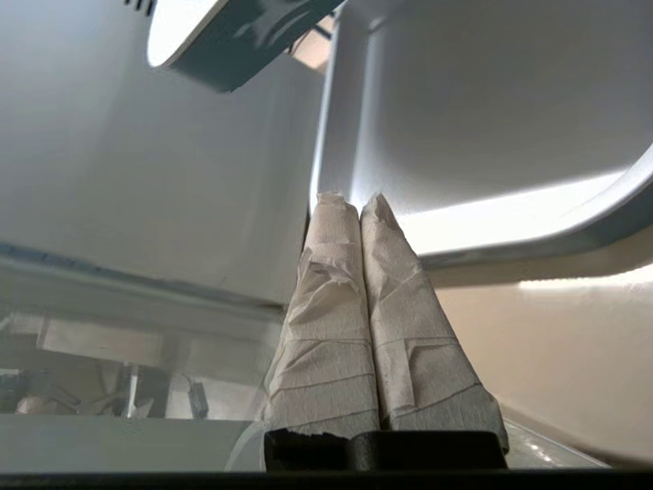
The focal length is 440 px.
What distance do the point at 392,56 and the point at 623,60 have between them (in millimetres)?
254

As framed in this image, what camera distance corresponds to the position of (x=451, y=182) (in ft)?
1.35

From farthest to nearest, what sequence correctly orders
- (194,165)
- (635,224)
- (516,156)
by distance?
1. (194,165)
2. (516,156)
3. (635,224)

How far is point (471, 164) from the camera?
1.316ft

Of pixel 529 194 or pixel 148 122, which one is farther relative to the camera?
pixel 148 122

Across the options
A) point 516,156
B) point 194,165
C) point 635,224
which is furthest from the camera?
point 194,165

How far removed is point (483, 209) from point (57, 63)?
41.5 centimetres

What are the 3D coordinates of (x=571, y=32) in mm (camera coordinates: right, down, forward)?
(196, -170, 358)

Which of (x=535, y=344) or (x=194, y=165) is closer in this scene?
(x=535, y=344)

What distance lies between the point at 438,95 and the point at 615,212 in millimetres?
233

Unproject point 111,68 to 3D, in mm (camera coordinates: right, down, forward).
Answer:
(-215, -177, 440)

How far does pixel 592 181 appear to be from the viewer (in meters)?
0.31

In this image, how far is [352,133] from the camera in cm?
51.1

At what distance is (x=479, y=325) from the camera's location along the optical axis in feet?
1.18

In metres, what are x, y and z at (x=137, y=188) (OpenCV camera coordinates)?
(-0.191, -0.057, 0.445)

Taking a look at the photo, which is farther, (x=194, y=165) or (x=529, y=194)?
(x=194, y=165)

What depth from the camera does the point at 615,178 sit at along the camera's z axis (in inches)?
11.88

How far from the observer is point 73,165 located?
420mm

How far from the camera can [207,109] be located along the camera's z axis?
1.591ft

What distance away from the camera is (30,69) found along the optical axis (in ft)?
1.33

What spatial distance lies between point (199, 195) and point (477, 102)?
28.9cm

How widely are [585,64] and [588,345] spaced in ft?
0.70

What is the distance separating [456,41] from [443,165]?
13.7 cm
